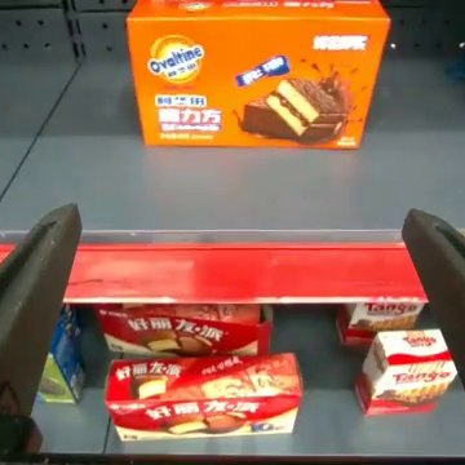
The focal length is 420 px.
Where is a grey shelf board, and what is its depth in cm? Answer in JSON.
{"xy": [158, 194], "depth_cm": 30.9}
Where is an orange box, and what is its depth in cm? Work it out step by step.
Position in the image: (256, 70)
Opposite edges: (133, 74), (376, 74)
Span in the image = 376 - 133 = 243 px
Actual span ≈ 18.6 cm
Depth = focal length * actual span / span in the image = 420 * 18.6 / 243 = 32.1 cm
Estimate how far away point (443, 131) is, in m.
0.36
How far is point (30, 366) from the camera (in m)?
0.09
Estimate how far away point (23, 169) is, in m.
0.34
